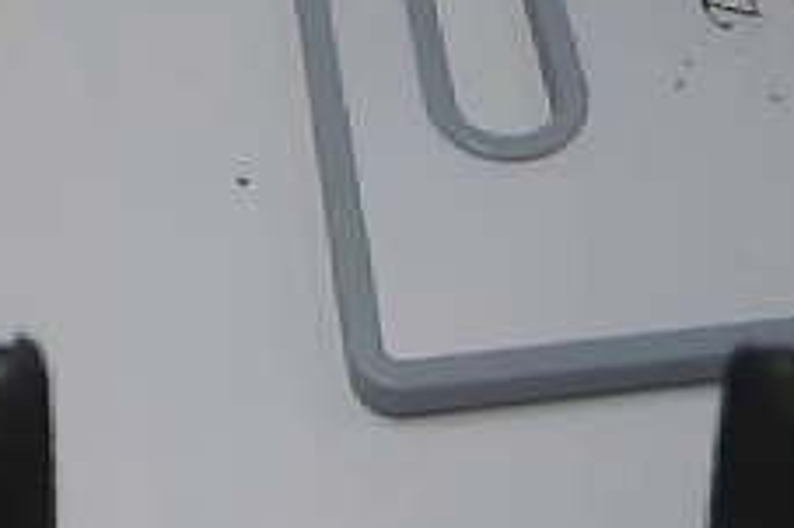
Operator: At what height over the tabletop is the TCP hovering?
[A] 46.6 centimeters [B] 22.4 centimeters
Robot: B
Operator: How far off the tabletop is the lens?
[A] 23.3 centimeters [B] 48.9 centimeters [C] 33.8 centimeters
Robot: C
